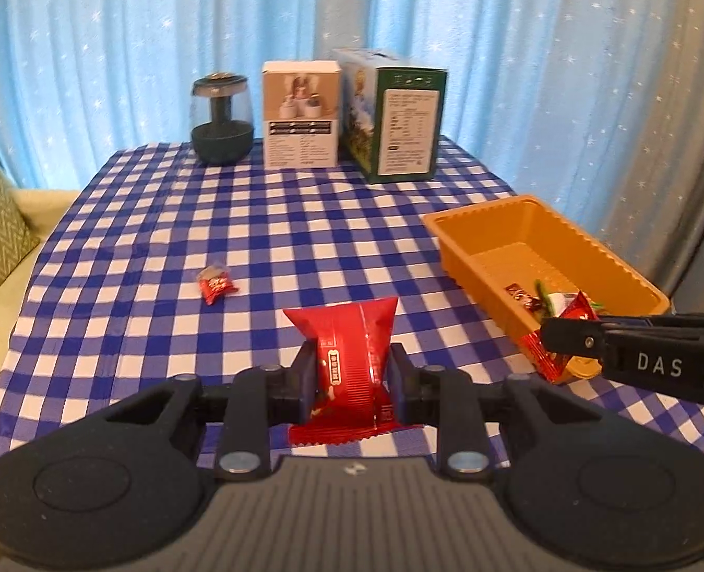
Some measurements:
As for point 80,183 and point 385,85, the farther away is point 80,183.
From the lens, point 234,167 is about 67.7 cm away.
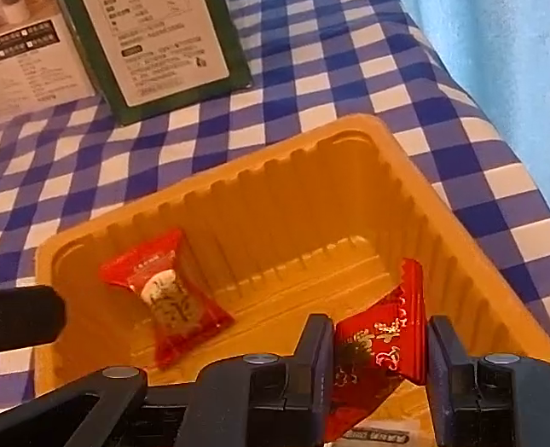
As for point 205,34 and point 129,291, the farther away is point 205,34.
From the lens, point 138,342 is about 37.2 cm away.
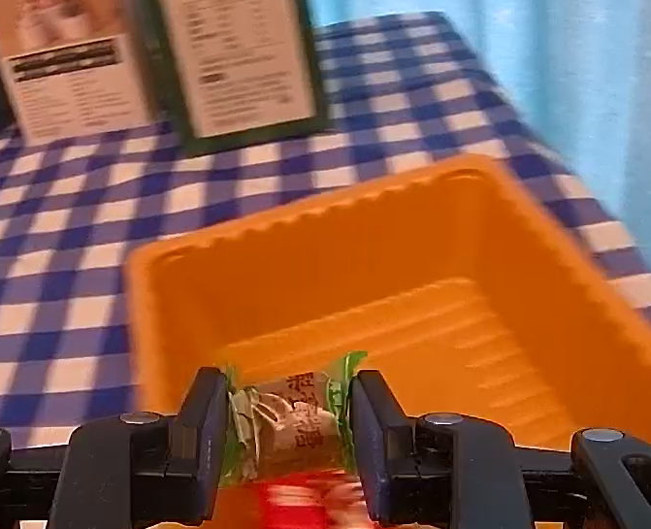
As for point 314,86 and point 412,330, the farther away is point 314,86.
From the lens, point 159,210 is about 53.4 cm away.
